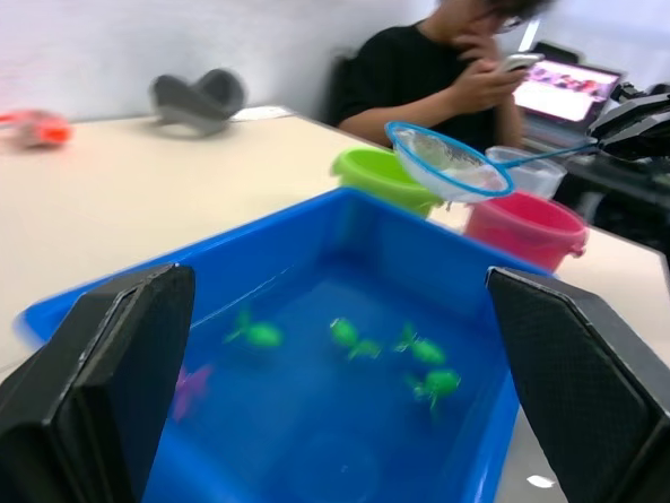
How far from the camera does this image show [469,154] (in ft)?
1.48

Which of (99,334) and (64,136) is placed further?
(64,136)

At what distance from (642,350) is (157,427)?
7.7 centimetres

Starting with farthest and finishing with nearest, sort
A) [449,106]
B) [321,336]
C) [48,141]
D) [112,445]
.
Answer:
[449,106] > [48,141] > [321,336] > [112,445]

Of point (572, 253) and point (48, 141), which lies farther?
point (48, 141)

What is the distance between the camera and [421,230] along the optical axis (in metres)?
0.38

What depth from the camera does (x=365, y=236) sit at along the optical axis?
0.41 meters

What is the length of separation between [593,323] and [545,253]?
0.37 meters

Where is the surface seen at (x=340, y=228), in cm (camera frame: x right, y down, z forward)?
(0.4, -2.2, 41.1)

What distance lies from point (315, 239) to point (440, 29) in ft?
3.10

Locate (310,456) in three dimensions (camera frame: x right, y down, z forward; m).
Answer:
(-0.013, 0.108, 0.236)

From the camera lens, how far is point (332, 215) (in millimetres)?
398

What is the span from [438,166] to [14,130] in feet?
1.77

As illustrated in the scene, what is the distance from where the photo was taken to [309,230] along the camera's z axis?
372mm

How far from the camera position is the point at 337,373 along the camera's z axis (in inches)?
11.45

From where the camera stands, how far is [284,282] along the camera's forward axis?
360mm

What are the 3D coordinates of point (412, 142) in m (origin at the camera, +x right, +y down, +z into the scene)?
(0.075, -0.106, 0.436)

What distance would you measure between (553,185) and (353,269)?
338 millimetres

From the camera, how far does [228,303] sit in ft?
1.01

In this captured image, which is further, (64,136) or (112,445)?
(64,136)

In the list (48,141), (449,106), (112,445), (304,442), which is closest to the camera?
(112,445)

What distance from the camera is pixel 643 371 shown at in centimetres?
6.1

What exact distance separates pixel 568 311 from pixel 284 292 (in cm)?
29.7
